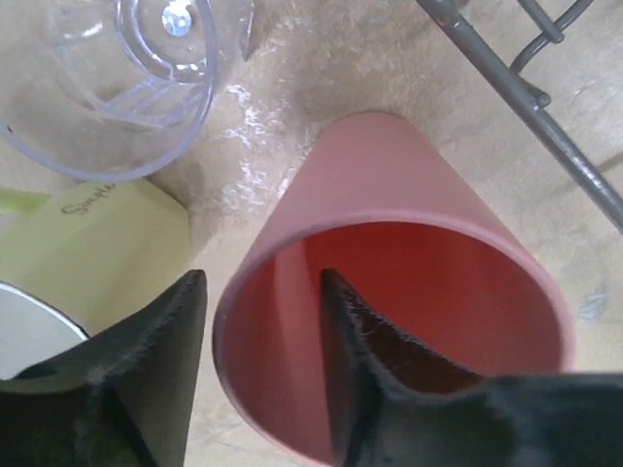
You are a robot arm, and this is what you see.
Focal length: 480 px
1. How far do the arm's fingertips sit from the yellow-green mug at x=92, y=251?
Roughly 7.2 centimetres.
